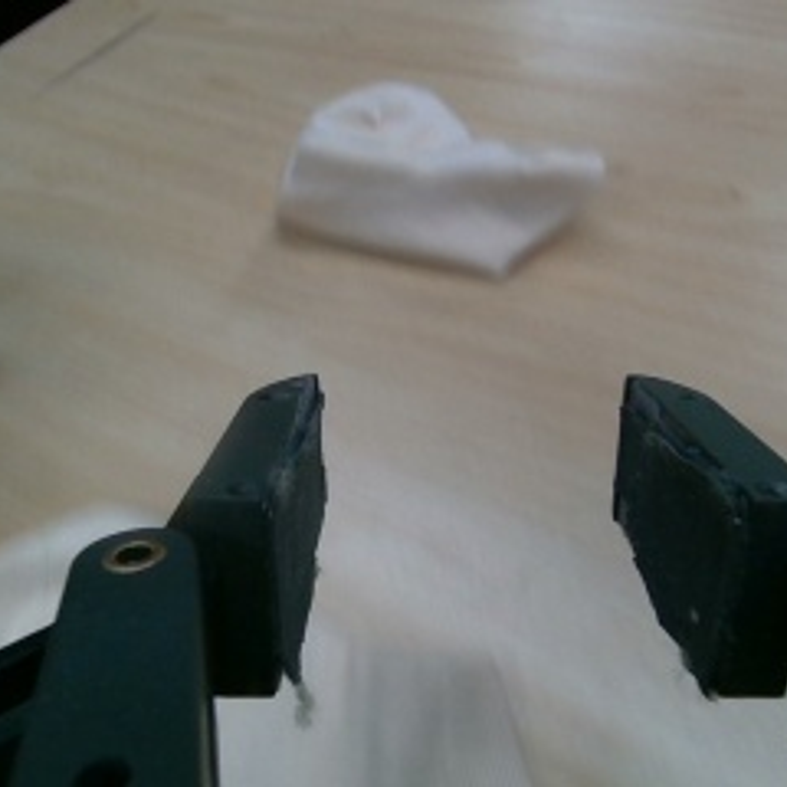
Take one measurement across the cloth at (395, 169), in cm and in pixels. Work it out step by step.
Physical span ~ 9.5 cm
Edge pixels: (300, 138), (561, 225)
Span in pixels = sqrt((561 - 300)**2 + (225 - 138)**2) = 275 px
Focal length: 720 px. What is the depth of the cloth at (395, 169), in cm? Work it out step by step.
Distance from the camera = focal length * physical span / span in pixels = 720 * 9.5 / 275 = 24.9 cm
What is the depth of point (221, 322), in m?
0.250
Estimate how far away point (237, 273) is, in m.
0.264
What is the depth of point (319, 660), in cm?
17.3
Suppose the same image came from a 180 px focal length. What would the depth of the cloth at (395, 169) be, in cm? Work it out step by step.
Distance from the camera = focal length * physical span / span in pixels = 180 * 9.5 / 275 = 6.2 cm
